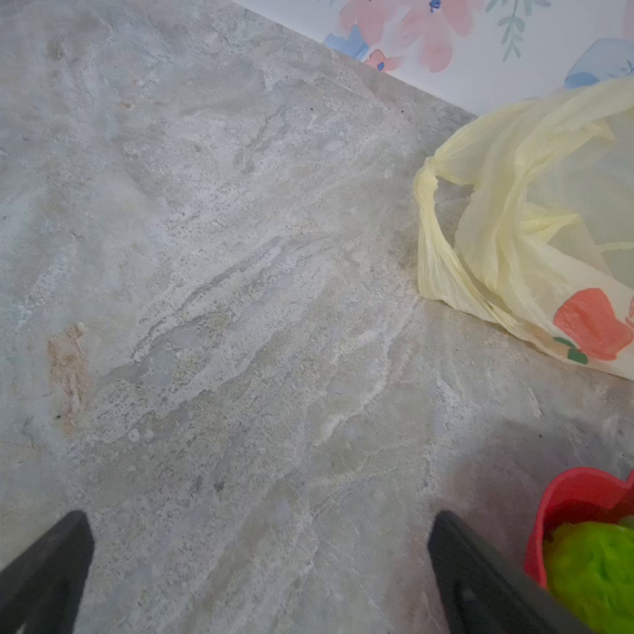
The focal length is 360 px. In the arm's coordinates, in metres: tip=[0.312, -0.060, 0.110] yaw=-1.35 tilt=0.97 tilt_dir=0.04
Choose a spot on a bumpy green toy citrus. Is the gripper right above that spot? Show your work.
Bumpy green toy citrus: at (627, 584)
Where the gripper would land: (216, 520)
Gap right in the image ~ 0.177 m
Gap up in the image ~ -0.025 m
Image right, in the arm's axes = (cos(yaw), sin(yaw)) = (cos(-1.35), sin(-1.35)) = (0.219, -0.976)
Image up, in the arm's axes = (-sin(yaw), cos(yaw)) = (0.976, 0.219)
Move = gap right * image right + gap up * image up = 0.177 * (0.219, -0.976) + (-0.025) * (0.976, 0.219) = (0.014, -0.178) m
Goal = tip + move = (0.312, -0.060) + (0.014, -0.178) = (0.326, -0.238) m
Length of the move = sqrt(0.014**2 + (-0.178)**2) = 0.179 m
Lined up (within 0.02 m)? 0.179 >= 0.02, so no
